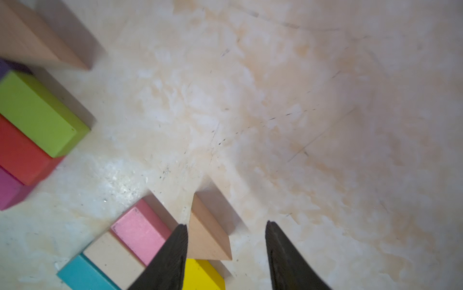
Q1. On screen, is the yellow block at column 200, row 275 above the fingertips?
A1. Nope.

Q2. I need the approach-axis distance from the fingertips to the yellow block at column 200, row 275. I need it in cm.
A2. Still 2.4 centimeters.

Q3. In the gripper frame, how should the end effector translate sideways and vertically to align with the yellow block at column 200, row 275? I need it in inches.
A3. It's 1.0 inches left and 3.7 inches down.

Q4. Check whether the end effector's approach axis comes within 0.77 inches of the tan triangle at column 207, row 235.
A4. nope

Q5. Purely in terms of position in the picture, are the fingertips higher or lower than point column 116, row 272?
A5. In the picture, the fingertips appear higher than point column 116, row 272.

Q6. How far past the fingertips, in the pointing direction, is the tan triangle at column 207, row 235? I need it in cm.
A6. Around 2.6 centimeters forward.

